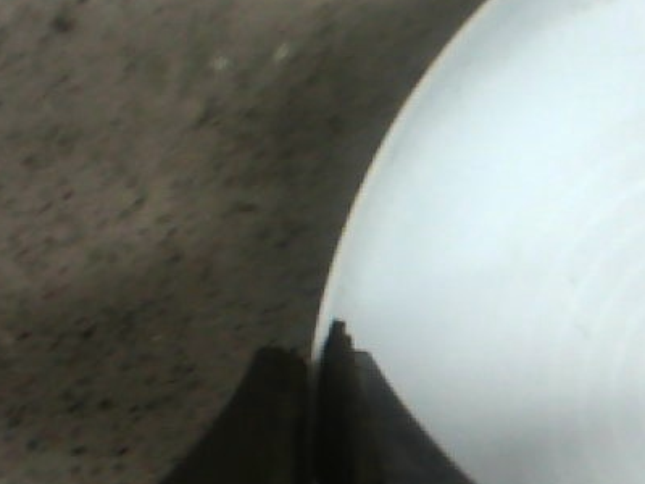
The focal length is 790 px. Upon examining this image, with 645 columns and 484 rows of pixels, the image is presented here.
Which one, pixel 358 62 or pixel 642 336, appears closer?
pixel 642 336

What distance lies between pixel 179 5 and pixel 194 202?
0.048 m

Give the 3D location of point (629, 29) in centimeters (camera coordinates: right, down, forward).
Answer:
(6.4, -4.4, 16.5)

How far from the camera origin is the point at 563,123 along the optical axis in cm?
16.5

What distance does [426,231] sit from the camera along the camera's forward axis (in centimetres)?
15.8

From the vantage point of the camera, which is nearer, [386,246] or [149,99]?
[386,246]

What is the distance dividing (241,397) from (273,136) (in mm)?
100

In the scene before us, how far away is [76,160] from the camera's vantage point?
18.1 cm

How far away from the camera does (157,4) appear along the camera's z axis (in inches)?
7.39

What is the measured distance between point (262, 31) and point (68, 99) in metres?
0.049

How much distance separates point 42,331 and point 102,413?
0.023 m

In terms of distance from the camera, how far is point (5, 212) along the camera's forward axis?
0.176 metres

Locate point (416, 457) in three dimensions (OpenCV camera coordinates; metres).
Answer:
(0.010, 0.024, 0.089)

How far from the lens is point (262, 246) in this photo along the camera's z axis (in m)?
0.190

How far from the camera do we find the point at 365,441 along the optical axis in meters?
0.092

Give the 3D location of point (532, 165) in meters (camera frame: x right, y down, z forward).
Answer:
(0.044, -0.016, 0.164)

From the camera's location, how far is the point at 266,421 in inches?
3.77

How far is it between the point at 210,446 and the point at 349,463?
0.016 metres

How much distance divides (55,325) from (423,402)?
0.271 ft

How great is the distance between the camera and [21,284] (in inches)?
6.93
